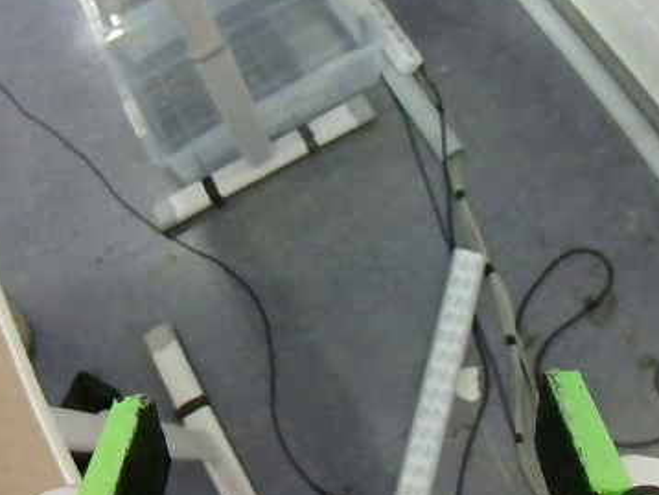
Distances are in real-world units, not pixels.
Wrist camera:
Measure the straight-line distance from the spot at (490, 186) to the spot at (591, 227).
0.22 m
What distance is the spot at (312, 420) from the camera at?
1.22 m
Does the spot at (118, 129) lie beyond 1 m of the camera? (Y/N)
Y
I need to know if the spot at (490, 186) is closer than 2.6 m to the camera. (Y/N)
Y
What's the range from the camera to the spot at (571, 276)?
1.23 m
